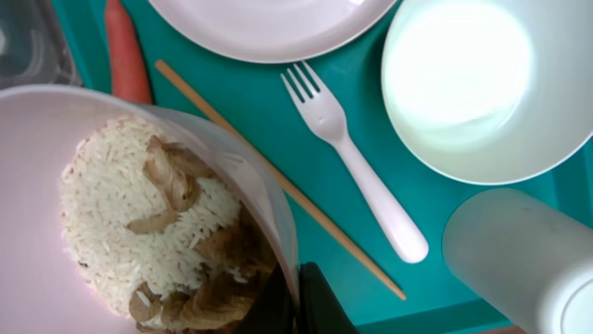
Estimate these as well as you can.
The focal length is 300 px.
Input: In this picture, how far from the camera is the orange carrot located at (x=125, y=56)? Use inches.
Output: ~7.6 in
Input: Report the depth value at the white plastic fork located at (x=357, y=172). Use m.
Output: ~0.205 m
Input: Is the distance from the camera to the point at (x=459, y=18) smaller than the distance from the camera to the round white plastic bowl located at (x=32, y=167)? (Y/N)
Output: N
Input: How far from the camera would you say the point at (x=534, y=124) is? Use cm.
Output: ~18.1 cm
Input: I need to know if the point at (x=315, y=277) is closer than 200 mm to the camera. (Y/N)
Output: Y
